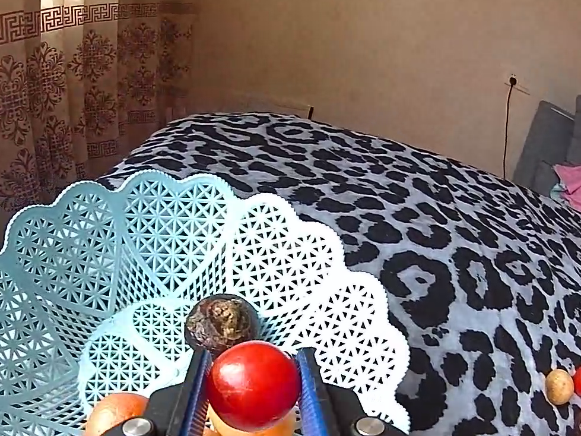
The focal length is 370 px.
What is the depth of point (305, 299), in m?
0.217
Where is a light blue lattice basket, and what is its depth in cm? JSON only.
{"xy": [71, 316], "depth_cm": 19.0}
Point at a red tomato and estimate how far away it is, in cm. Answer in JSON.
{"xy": [253, 383], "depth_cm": 10.4}
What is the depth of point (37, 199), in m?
0.560
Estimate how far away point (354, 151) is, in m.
0.442
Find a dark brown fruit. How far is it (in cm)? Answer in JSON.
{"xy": [223, 322], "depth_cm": 18.9}
